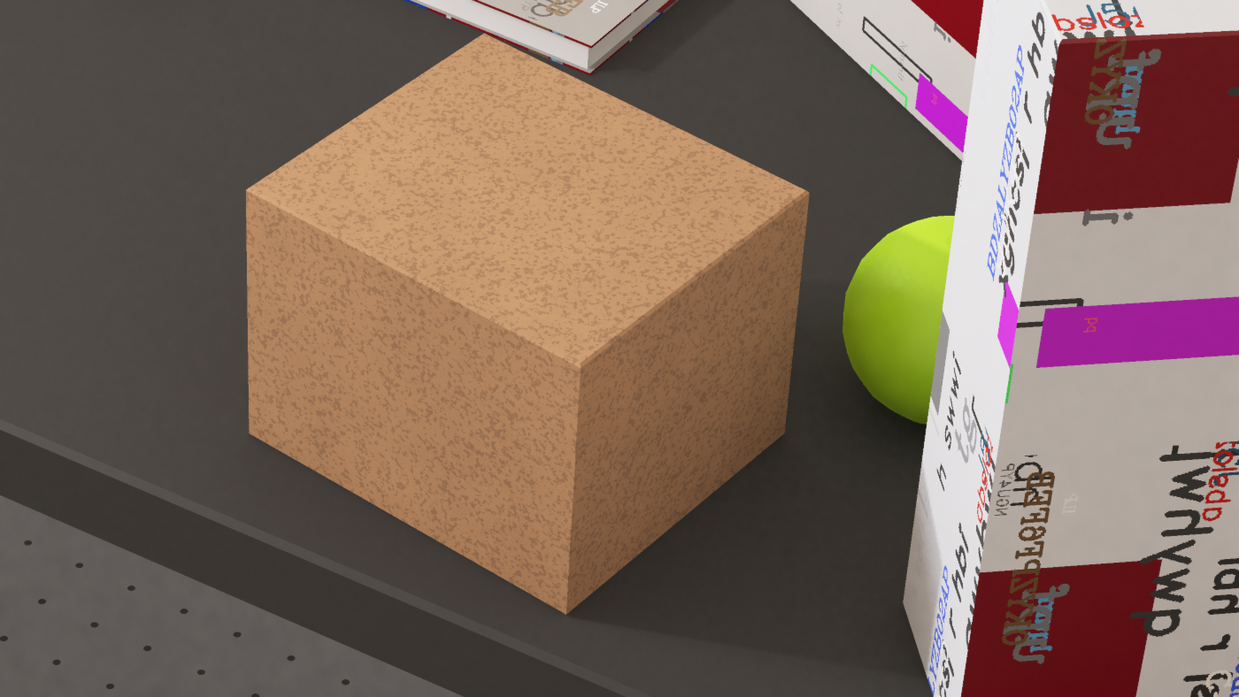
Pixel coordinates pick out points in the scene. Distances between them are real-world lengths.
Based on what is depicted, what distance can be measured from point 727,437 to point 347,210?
0.130 metres

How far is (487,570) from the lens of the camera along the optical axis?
105.0 cm

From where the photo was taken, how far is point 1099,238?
897 millimetres

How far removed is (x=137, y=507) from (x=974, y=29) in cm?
30.8

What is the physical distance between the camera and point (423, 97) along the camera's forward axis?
3.517ft

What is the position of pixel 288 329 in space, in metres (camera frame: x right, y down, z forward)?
(-0.093, -0.005, 1.053)

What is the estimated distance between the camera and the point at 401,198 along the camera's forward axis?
1034 mm

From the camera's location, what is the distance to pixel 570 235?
1025 mm

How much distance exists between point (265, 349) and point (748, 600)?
0.154 metres

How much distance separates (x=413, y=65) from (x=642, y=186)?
215 mm

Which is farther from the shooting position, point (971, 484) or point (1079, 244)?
point (971, 484)

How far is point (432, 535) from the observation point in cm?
105.8

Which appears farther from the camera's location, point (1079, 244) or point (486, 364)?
point (486, 364)

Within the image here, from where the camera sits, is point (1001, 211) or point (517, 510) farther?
point (517, 510)

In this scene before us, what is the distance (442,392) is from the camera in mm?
1023

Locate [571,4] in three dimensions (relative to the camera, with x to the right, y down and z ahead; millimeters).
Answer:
(-16, -114, 1252)

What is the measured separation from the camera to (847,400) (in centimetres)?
111.7
